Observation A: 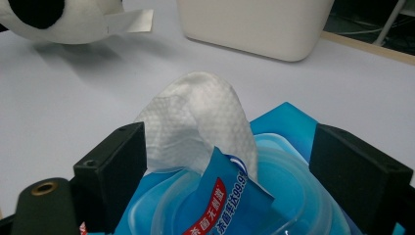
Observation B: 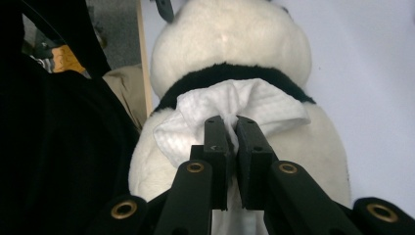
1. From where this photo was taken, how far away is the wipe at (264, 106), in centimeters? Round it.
12
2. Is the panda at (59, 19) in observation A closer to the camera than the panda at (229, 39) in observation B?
No.
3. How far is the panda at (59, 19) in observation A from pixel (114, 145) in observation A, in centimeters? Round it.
30
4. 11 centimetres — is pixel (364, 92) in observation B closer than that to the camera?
No.
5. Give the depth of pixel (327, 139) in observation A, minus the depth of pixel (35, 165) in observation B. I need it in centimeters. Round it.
-16
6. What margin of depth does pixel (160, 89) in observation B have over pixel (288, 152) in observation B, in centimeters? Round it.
7
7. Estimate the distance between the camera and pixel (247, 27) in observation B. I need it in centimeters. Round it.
16
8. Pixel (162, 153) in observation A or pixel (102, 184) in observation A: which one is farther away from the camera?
pixel (162, 153) in observation A
